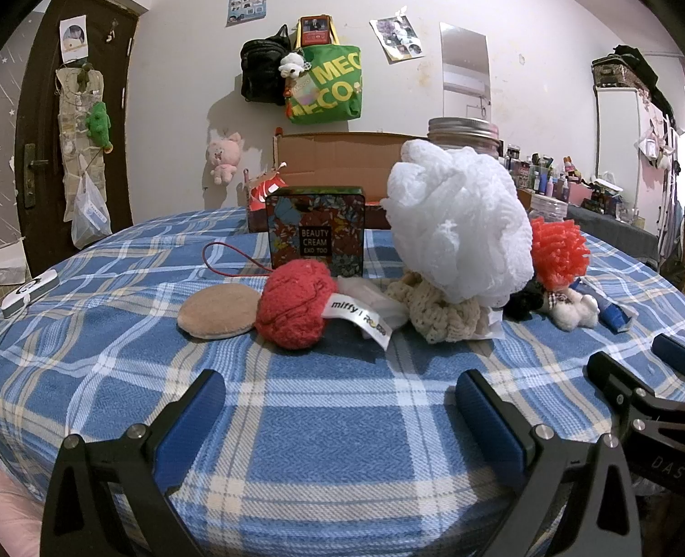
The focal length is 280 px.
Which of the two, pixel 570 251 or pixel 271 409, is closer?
pixel 271 409

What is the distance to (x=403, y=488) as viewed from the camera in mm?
66

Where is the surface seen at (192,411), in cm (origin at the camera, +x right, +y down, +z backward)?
(-4.9, 4.3, -7.4)

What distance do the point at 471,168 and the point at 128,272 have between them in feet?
0.983

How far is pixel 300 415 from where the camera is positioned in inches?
3.73

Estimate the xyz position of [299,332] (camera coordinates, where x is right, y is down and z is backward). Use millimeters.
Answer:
(-19, 24, -121)

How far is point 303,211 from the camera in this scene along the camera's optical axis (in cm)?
18.5

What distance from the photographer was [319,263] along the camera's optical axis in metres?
0.154

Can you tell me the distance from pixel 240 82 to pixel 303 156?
1053 millimetres

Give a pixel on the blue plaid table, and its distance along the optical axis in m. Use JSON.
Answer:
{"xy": [340, 433], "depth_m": 0.088}

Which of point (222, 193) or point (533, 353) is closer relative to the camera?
point (533, 353)

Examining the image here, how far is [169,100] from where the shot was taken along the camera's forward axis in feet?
3.471

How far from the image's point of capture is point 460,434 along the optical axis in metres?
0.084

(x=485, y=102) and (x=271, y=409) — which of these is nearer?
(x=271, y=409)

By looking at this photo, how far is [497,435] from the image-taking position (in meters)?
0.066

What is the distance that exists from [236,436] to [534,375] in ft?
0.451

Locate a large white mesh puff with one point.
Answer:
(462, 233)

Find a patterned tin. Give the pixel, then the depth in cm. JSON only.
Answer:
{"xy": [317, 231], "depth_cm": 19.1}

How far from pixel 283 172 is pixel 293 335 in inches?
17.82

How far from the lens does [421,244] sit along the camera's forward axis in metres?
0.111

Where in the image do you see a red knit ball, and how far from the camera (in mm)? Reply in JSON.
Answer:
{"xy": [294, 308], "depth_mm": 124}
